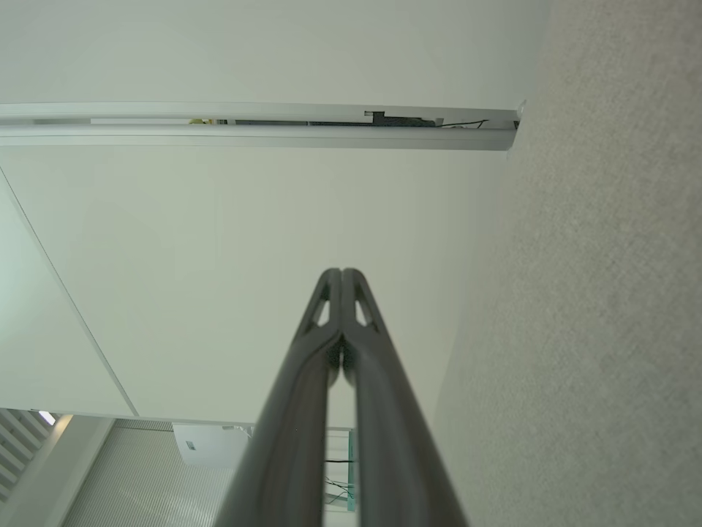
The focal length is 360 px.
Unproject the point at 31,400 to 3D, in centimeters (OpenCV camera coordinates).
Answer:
(-108.6, 46.4, 117.2)

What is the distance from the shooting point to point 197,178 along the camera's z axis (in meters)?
0.69

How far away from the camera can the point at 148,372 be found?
3.447 feet

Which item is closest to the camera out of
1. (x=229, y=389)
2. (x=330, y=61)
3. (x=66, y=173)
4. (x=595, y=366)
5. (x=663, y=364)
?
(x=663, y=364)

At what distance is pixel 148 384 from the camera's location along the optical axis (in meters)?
1.09

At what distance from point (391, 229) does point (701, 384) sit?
62.6 centimetres

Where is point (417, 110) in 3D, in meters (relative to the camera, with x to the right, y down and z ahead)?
(0.113, -0.261, 0.613)

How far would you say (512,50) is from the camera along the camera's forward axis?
1.810ft

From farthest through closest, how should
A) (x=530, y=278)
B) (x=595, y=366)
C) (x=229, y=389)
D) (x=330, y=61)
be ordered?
(x=229, y=389), (x=330, y=61), (x=530, y=278), (x=595, y=366)

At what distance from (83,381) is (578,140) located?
4.516 ft

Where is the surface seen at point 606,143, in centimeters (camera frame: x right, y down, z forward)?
(14.2, -6.7, 19.9)

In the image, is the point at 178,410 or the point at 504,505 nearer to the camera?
the point at 504,505

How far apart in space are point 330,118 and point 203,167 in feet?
0.85

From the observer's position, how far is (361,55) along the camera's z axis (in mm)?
562

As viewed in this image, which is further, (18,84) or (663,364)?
(18,84)

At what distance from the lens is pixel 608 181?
0.20 m

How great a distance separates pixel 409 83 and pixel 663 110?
0.49 metres

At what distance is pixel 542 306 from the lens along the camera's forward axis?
0.26m

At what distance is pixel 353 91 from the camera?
596 millimetres

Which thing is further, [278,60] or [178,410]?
[178,410]

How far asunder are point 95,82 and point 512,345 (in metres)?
0.75

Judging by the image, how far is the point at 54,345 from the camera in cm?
99.5

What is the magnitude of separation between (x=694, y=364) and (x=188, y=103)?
0.71 meters
